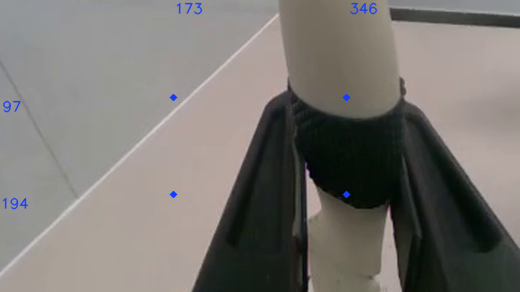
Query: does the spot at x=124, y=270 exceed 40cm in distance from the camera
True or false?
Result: true
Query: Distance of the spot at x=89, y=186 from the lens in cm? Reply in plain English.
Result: 73.1cm or so.
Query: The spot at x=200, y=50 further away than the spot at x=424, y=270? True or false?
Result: true
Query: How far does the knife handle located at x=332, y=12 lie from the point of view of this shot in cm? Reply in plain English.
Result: Approximately 7.4cm.
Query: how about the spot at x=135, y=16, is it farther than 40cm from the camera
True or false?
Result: true
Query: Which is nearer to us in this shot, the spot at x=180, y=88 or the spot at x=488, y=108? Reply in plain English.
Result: I'd say the spot at x=488, y=108.
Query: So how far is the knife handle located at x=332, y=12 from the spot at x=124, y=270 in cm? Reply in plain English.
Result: The distance is about 56.6cm.
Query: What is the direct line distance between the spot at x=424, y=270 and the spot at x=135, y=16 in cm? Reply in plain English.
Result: 74.0cm or so.
